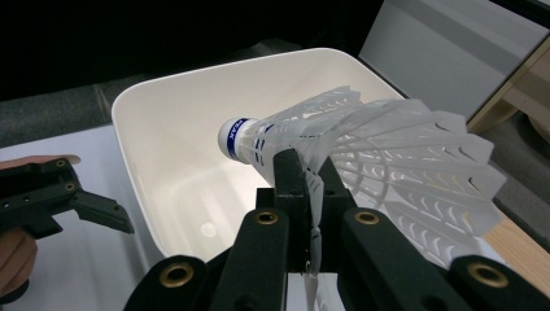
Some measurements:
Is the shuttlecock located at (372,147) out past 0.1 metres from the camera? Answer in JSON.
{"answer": true}
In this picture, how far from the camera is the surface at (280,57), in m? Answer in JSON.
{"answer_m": 0.308}
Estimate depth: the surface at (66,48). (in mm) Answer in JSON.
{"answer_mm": 937}
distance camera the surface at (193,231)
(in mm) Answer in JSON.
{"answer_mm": 314}
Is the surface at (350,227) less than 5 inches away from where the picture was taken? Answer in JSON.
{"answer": true}
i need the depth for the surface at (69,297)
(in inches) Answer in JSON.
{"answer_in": 10.2}
